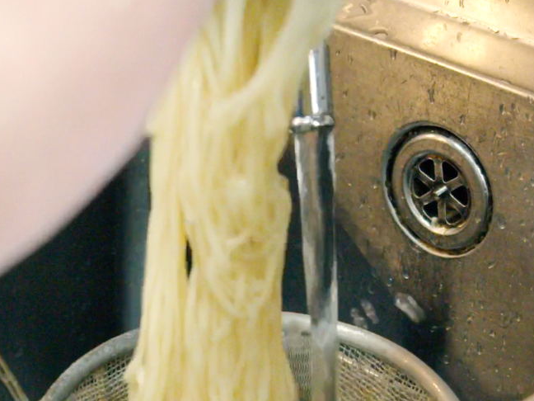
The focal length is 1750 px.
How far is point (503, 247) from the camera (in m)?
0.936
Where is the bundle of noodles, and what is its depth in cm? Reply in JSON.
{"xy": [213, 311], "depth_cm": 86.8}
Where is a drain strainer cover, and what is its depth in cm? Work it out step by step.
Location: (437, 191)
Edge pixels: (411, 129), (466, 252)
Apparent span = √((466 - 411)² + (252 - 129)²) = 135 px
Real span ≈ 7.4 cm
Depth = focal length · real span / apparent span = 1750 · 7.4 / 135 = 95.9 cm
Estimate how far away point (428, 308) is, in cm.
99.2
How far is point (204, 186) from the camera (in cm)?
81.9
